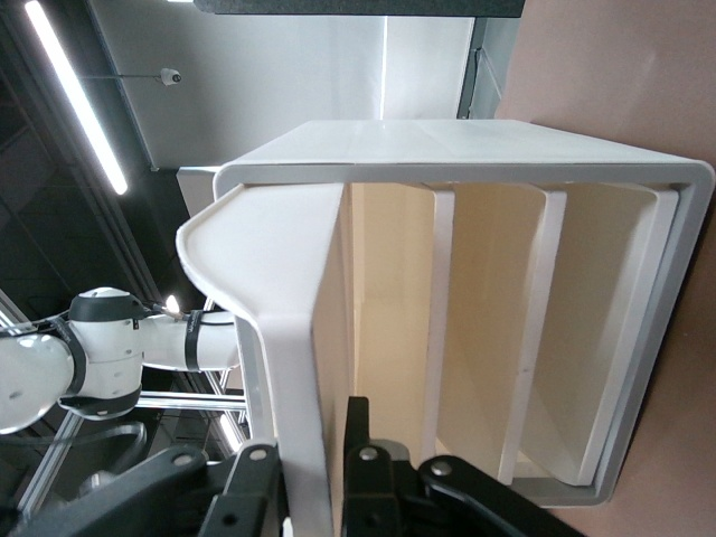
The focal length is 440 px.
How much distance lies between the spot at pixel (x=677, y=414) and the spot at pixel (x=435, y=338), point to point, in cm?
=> 16.3 cm
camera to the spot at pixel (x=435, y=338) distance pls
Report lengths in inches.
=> 12.2 in
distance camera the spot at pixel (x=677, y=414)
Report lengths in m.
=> 0.282 m
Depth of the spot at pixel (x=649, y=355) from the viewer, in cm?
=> 29.8 cm
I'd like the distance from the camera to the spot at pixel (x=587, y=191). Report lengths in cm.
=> 30.0 cm
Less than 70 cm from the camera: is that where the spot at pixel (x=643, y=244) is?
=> yes
